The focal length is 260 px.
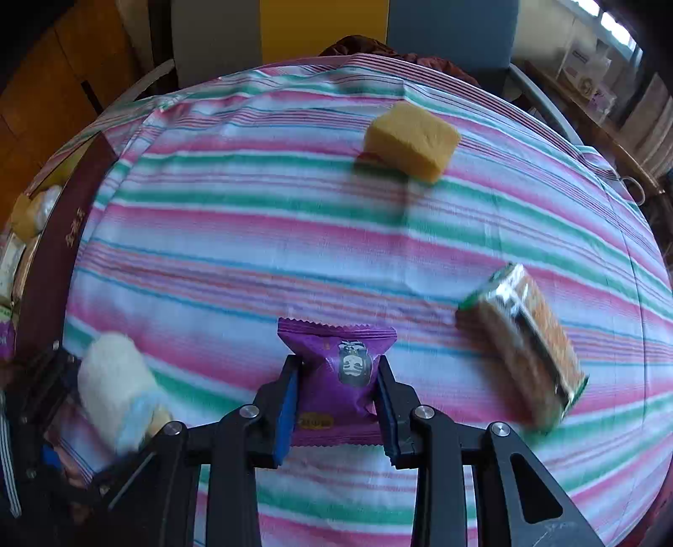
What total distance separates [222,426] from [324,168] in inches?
7.03

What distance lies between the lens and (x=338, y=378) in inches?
3.68

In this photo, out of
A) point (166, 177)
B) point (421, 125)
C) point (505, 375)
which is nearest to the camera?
point (505, 375)

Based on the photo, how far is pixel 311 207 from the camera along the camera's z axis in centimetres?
16.7

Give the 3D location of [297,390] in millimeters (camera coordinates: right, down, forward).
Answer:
(-16, 40, 101)

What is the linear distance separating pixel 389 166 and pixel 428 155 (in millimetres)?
41

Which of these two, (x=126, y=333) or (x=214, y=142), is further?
(x=214, y=142)

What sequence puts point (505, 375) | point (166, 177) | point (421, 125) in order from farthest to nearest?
point (166, 177) → point (421, 125) → point (505, 375)

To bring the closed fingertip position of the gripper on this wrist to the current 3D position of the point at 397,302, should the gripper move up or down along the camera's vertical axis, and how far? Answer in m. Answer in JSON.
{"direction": "up", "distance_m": 0.032}

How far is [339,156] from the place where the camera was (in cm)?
18.6

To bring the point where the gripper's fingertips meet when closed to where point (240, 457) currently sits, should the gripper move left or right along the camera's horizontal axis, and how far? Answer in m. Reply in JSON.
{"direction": "left", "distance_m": 0.027}

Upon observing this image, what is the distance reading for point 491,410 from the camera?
0.388 feet

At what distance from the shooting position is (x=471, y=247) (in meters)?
0.16

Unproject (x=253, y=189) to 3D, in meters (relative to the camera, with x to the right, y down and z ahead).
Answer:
(-0.061, -0.077, 0.173)

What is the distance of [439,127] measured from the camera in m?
0.15

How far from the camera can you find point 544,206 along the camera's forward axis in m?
0.17

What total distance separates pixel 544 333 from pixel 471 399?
0.196ft

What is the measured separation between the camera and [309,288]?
146 millimetres

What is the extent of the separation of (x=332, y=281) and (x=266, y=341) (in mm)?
50

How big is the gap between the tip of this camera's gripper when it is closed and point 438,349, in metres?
0.06

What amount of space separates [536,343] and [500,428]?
0.247 ft

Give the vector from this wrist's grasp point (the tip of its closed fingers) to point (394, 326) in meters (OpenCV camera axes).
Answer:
(0.031, -0.019, 0.009)

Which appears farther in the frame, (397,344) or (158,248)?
(158,248)

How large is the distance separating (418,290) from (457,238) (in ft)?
0.17

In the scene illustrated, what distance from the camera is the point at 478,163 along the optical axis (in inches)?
7.38

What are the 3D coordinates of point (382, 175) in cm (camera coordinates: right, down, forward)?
(3.6, -8.9, 17.8)
